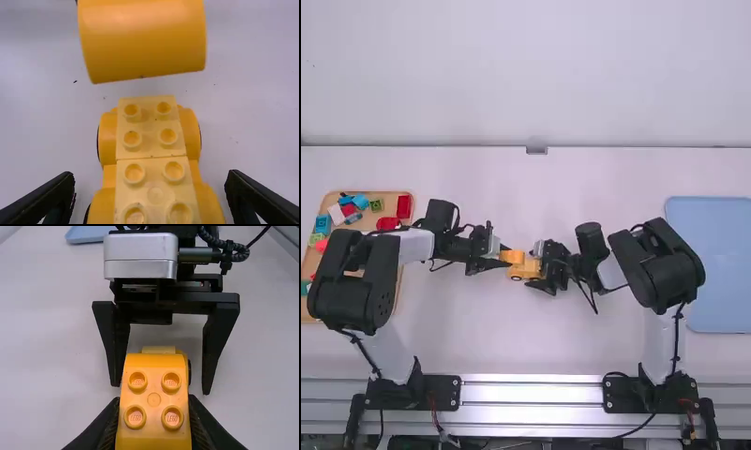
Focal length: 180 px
In the end effector's frame, what displacement reaches the studs near (132, 138)?
Left 0.9 centimetres, then up 2.5 centimetres, then forward 0.3 centimetres

